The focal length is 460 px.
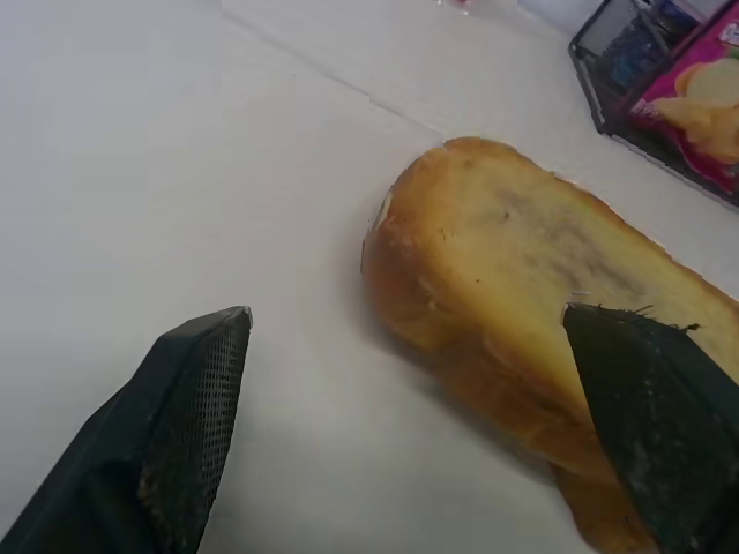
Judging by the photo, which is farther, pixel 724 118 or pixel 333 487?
pixel 724 118

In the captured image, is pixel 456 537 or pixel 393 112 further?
pixel 393 112

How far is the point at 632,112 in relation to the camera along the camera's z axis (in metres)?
0.374

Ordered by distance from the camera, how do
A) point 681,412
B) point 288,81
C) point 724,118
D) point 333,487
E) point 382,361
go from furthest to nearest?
point 724,118 > point 288,81 > point 382,361 > point 333,487 > point 681,412

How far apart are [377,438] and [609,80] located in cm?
41.9

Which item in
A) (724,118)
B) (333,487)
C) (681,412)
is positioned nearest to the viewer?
(681,412)

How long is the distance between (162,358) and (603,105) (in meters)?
0.416

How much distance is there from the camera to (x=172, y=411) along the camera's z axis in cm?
6.4

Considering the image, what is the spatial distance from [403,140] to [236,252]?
0.373 feet

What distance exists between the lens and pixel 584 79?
422 mm

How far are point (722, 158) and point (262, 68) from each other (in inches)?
15.11

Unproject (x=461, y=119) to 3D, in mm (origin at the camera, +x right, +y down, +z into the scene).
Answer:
(52, -91, 256)

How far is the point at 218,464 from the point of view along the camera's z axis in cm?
8.2

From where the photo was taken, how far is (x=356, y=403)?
12.1 centimetres

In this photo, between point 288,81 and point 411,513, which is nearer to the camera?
point 411,513

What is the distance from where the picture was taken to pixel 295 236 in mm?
148

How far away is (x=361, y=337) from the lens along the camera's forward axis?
135mm

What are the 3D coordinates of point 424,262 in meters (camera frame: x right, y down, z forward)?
(0.014, -0.004, 0.115)

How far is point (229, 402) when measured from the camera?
0.291 ft

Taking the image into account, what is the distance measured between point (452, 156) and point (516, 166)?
1.22 inches

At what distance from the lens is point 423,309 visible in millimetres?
117

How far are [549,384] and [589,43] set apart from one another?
478 millimetres

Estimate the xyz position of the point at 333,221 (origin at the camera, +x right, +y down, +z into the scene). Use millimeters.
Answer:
(-12, -21, 160)
